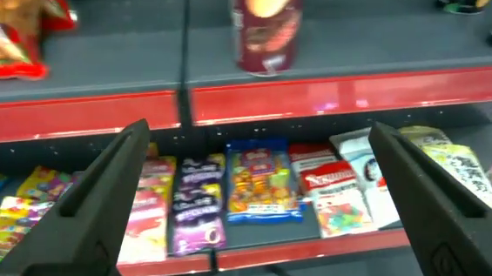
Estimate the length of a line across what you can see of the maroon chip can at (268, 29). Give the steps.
Actual size ≈ 6.5 cm
Edge pixels: (233, 29), (298, 29)
Size in the image = 298 − 233 = 65 px
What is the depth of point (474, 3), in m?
0.42
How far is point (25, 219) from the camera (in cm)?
65.1
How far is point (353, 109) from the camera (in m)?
0.33
